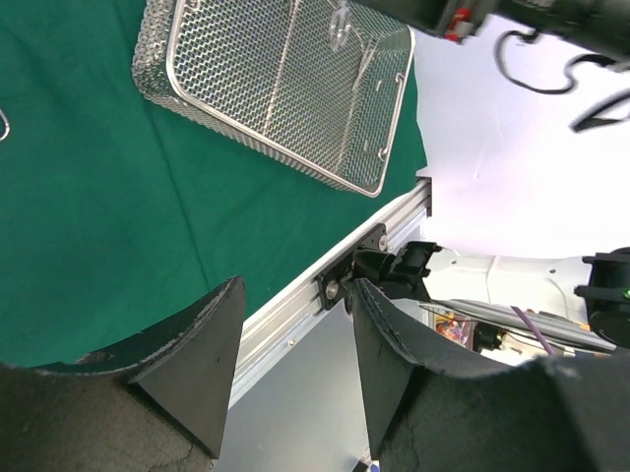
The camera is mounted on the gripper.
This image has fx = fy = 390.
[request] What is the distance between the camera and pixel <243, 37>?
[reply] Close to 399 mm.
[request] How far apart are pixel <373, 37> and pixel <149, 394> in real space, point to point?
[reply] About 604 mm.
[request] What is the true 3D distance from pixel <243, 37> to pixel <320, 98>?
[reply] roughly 140 mm
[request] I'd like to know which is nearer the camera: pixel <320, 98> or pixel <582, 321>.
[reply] The closer one is pixel <582, 321>.
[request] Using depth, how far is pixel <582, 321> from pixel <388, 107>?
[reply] I get 359 mm.
